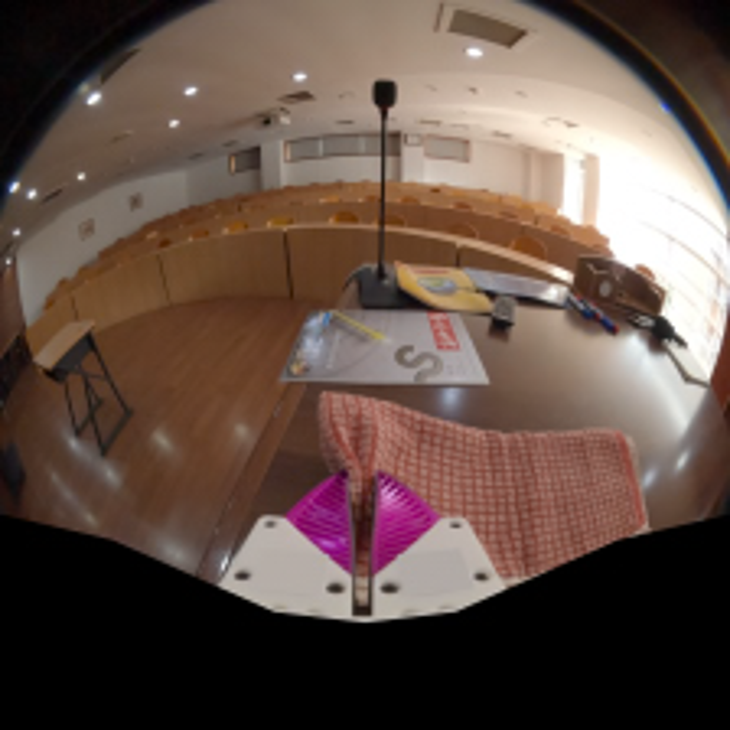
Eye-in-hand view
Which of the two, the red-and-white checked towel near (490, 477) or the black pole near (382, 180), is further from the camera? The black pole.
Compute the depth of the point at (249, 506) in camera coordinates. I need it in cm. About 22 centimeters.
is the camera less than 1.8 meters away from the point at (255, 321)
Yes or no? No.
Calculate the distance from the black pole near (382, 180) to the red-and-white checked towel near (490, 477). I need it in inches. About 18 inches.
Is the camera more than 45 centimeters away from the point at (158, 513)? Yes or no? Yes.
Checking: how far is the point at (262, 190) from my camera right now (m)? About 5.92 meters.
